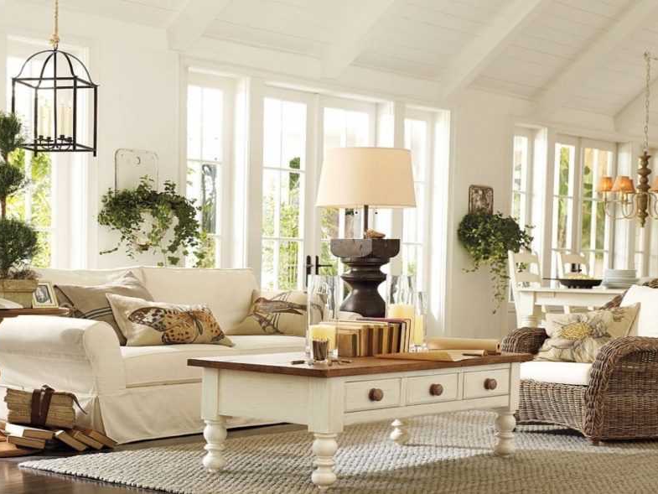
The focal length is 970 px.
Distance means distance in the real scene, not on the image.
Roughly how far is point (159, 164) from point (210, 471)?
135 inches

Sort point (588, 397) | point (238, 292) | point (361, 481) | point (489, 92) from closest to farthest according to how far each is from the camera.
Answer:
point (361, 481), point (588, 397), point (238, 292), point (489, 92)

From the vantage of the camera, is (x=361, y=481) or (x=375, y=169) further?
(x=375, y=169)

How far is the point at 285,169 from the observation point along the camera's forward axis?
760 centimetres

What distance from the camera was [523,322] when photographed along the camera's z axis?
6.76 meters

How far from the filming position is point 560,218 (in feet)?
32.1

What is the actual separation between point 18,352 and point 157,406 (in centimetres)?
69

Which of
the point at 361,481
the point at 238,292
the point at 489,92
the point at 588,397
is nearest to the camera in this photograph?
the point at 361,481

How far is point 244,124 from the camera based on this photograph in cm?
717

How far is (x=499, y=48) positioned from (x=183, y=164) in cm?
295

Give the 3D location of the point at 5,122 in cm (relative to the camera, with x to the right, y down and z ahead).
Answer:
(-140, -54, 417)

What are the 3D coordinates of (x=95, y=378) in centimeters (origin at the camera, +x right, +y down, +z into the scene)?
(-99, 56, 412)

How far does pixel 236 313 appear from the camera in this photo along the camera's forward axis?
558cm

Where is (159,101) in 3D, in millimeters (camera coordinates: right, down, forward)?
(-1159, -992, 6615)

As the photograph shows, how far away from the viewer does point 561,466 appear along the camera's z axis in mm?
3904

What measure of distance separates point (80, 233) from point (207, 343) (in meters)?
1.88

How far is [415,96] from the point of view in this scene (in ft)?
27.3

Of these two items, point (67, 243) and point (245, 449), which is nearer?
point (245, 449)

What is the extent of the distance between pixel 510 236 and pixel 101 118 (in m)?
3.93

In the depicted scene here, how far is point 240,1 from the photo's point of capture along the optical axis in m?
6.78

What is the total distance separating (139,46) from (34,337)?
2838 millimetres

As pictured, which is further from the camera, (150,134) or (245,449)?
(150,134)

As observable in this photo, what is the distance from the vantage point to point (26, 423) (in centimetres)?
412
